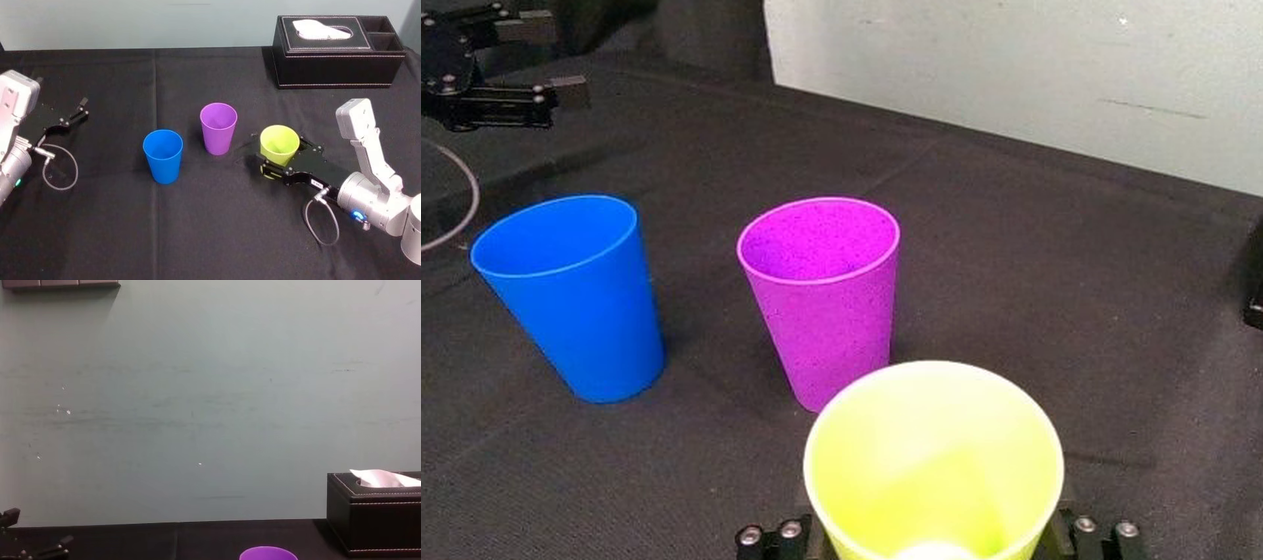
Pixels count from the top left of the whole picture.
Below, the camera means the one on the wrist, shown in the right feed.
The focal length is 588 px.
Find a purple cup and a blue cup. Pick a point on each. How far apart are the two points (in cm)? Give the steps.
Purple cup: pixel (819, 298), depth ≈ 21.0 cm
Blue cup: pixel (571, 295), depth ≈ 22.7 cm
Offset in the image plane ≈ 9.9 cm
Depth offset = 22.7 − 21.0 = 1.7 cm
Total distance = √(offset in the image plane² + depth offset²) = √(9.9² + 1.7²) = 10.0 cm
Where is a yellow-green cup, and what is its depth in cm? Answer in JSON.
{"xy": [933, 482], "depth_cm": 18.0}
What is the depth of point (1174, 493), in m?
0.225
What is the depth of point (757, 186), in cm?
45.1
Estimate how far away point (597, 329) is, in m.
0.243
